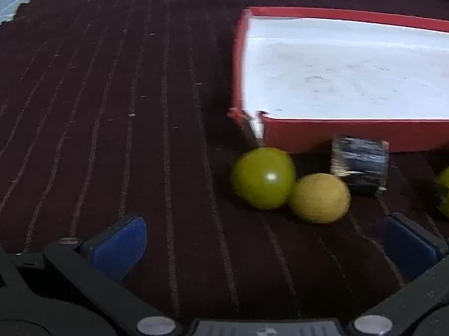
Prompt: width of the green fruit at (262, 177) less than 1.6 centimeters? Answer yes or no.
Response: No.

Prompt: With the dark cloth at (89, 110) as the goal, is the required motion of the green fruit at (262, 177) to the left or to the right in the image?
Response: left

Prompt: To drag the green fruit at (262, 177) across to the dark cloth at (89, 110), does it go up or down in the image?
Response: up

